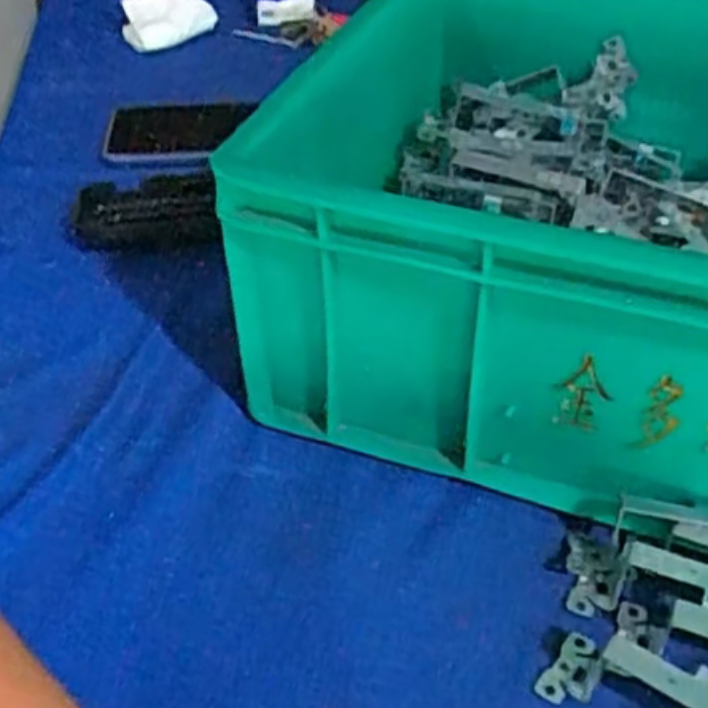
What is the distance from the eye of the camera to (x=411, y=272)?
37.9 centimetres

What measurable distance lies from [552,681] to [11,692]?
19.8 cm

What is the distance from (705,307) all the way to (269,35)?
1.939 feet

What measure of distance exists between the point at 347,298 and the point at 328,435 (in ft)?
0.281

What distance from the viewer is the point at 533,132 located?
1.777 ft

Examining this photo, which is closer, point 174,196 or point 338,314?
point 338,314

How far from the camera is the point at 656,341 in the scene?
359 millimetres

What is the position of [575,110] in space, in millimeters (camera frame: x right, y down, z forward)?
(127, -140, 553)

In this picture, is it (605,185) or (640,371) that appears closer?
(640,371)

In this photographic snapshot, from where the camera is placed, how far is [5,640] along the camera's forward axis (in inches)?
12.82

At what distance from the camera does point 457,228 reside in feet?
1.150

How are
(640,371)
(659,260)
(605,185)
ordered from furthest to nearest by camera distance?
(605,185), (640,371), (659,260)

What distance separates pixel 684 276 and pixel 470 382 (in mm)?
112

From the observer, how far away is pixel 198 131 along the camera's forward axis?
0.681 metres

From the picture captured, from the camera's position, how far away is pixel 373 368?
0.429 metres

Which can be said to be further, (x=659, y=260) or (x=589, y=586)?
(x=589, y=586)

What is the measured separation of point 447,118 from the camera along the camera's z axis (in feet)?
1.835

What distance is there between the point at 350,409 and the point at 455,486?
2.36 inches

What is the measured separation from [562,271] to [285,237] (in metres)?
0.110

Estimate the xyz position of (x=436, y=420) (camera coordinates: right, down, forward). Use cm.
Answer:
(3.8, 3.0, 43.7)

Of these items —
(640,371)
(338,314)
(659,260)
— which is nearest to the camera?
(659,260)

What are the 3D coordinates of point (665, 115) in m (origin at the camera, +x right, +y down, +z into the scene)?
(0.194, -0.149, 0.598)

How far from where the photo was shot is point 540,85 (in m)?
0.581
